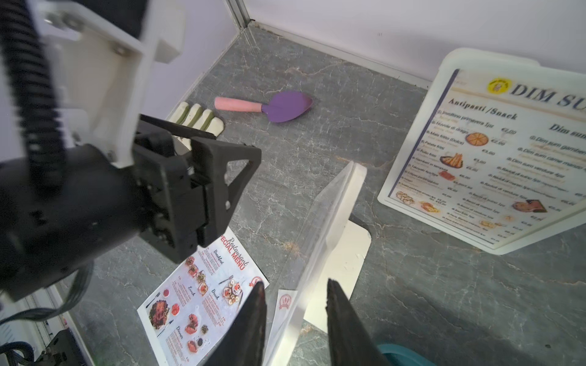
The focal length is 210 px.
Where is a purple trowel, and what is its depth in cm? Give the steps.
Location: (290, 103)
Edge pixels: (233, 111), (311, 104)
Span in the image = √((311 − 233)² + (111 − 104)²) = 78 px
Actual span ≈ 17.1 cm
Depth = focal length × actual span / span in the image = 210 × 17.1 / 78 = 46.0 cm
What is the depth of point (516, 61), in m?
0.143
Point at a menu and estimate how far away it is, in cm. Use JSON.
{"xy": [188, 313], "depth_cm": 34.2}
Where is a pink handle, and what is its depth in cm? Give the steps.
Location: (224, 103)
Edge pixels: (214, 102), (261, 107)
Span in the image = √((261 − 214)² + (107 − 102)²) = 47 px
Actual span ≈ 10.4 cm
Depth = focal length × actual span / span in the image = 210 × 10.4 / 47 = 46.5 cm
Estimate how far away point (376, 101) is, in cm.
39.7
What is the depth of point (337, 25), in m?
0.419
